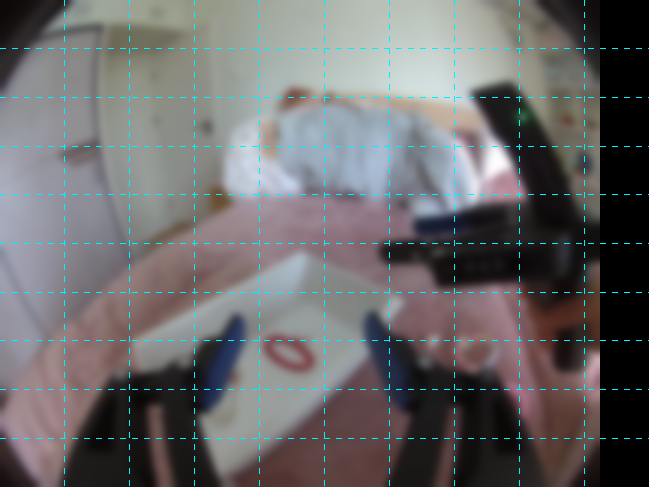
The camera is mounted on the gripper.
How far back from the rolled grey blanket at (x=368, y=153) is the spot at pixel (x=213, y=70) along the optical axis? 49.0 cm.
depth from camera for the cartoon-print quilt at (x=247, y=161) 86.8 cm.
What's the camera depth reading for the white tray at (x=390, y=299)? 28.1 cm.
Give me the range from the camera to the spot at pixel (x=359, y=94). 114.9 cm.
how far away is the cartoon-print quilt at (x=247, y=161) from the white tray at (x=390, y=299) 81.4 cm.
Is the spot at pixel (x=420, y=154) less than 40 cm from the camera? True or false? False.
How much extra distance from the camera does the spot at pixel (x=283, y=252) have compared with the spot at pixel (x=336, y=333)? 21.4 cm.
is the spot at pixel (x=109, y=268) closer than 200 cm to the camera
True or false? True.
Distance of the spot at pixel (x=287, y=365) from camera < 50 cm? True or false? True.
